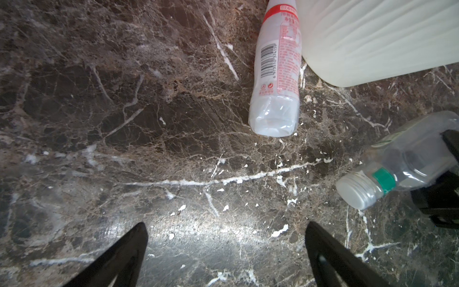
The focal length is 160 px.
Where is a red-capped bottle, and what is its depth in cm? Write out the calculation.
Location: (275, 74)
Opposite edges: (254, 66), (300, 69)
Size in the image = √((300 − 254)² + (69 − 66)²) = 46 px
Real size ≈ 5.1 cm
Distance = focal length × real size / size in the image = 160 × 5.1 / 46 = 17.7 cm
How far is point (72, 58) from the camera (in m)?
0.153
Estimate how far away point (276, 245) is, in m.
0.230
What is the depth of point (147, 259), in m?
0.173
